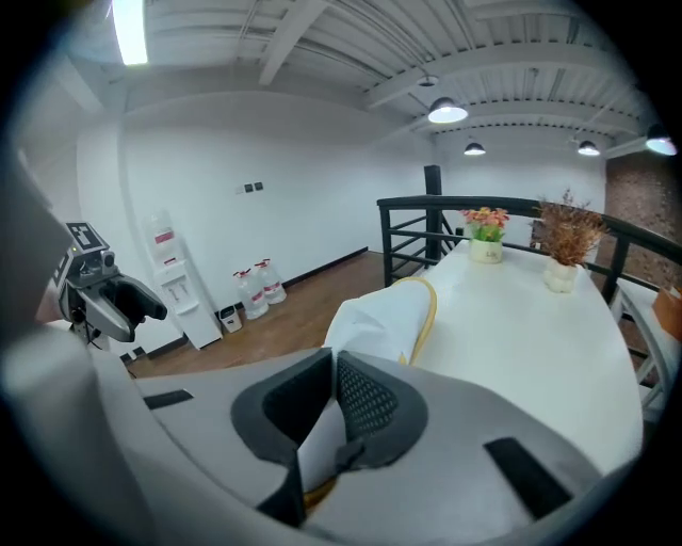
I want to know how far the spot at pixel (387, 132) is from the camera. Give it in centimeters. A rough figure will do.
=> Around 290 cm.
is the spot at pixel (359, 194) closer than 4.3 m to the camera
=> Yep.
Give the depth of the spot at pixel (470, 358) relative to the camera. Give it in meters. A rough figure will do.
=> Around 0.19 m.
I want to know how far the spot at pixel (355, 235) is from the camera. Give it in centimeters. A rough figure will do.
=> Around 296 cm.
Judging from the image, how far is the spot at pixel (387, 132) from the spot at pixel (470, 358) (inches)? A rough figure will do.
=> Around 168 in.
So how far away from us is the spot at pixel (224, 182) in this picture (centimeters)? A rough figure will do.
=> Around 153 cm.
